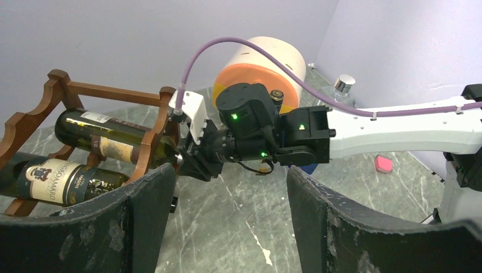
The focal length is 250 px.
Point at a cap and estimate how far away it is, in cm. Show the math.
Position in the image: (345, 81)
Endpoints: (338, 90), (349, 75)
Size in the image = √((349 − 338)² + (90 − 75)²) = 19 px
True size ≈ 3.6 cm
Distance from the camera = focal length × true size / size in the image = 250 × 3.6 / 19 = 47.4 cm
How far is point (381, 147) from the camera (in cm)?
32.7
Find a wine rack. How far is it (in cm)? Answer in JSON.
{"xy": [62, 90], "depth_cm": 45.7}
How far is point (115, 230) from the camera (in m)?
0.078
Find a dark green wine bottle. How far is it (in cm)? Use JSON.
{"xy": [92, 132], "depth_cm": 42.0}
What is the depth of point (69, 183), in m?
0.391
